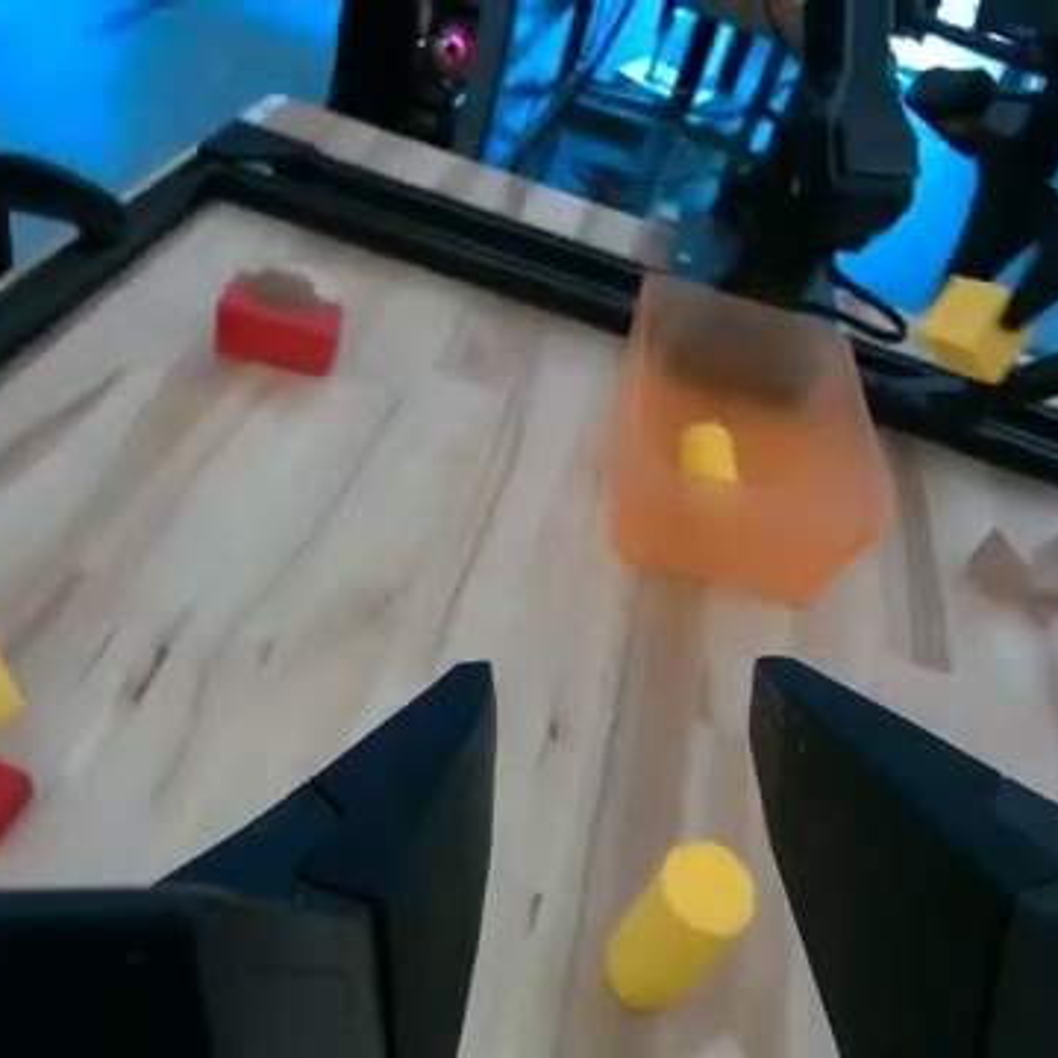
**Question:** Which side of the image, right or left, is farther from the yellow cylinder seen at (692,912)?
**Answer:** left

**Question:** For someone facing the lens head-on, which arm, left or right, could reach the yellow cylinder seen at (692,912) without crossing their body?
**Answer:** left

